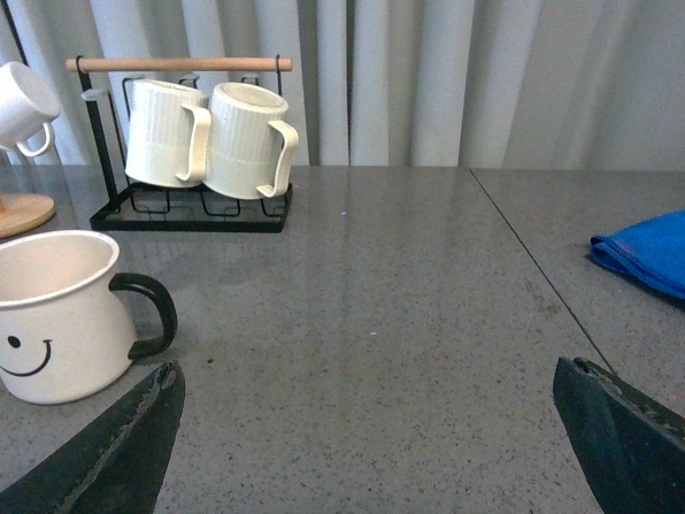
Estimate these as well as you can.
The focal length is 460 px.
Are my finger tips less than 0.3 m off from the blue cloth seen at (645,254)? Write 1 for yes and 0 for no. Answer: 0
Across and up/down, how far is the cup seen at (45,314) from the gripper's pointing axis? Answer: left by 0.157 m, down by 0.076 m
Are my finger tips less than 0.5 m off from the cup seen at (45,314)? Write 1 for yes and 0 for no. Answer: 1
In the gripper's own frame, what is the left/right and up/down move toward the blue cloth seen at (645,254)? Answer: right by 0.284 m, down by 0.123 m
